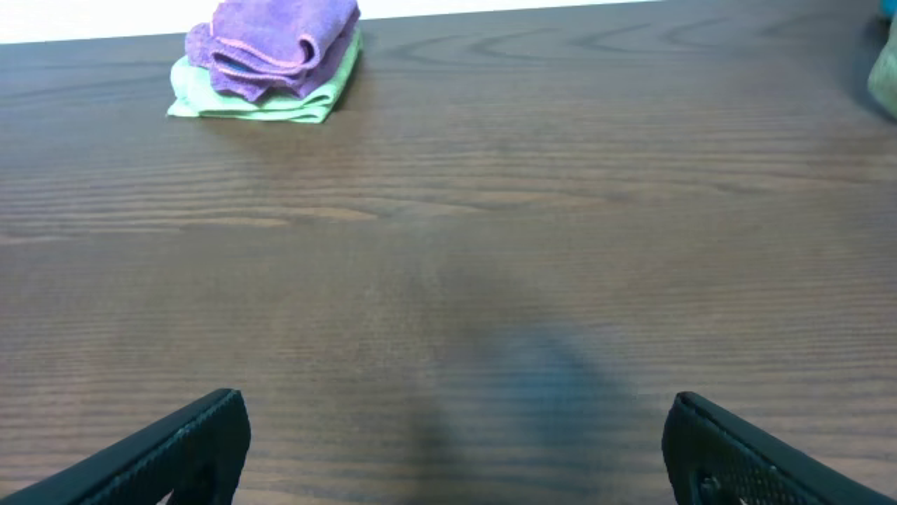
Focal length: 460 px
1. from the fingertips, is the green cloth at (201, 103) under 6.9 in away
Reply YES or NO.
NO
